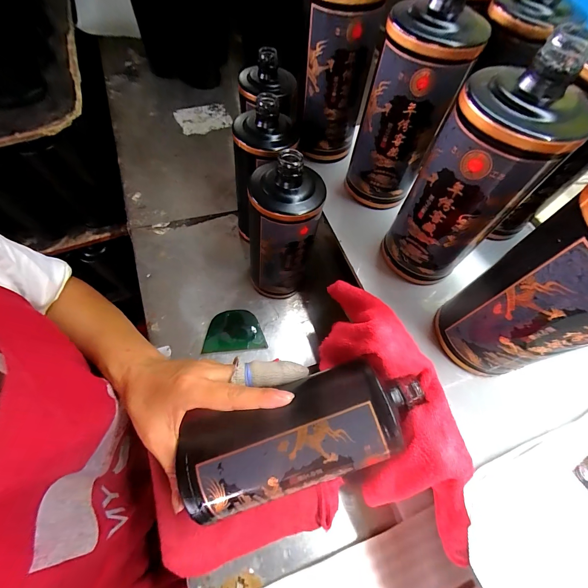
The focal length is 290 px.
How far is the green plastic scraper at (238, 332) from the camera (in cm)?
38.4
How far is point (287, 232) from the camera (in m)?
0.30
